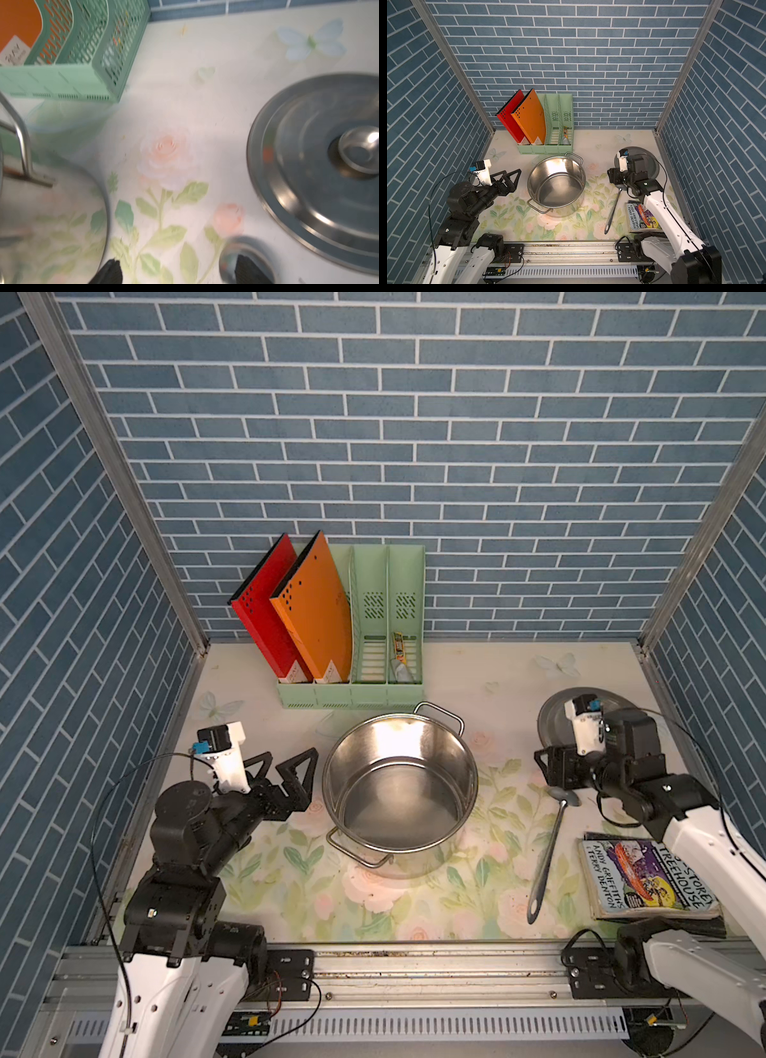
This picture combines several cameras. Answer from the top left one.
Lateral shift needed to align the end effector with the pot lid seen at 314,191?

7.1in right

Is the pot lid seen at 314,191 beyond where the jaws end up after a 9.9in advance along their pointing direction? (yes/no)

No

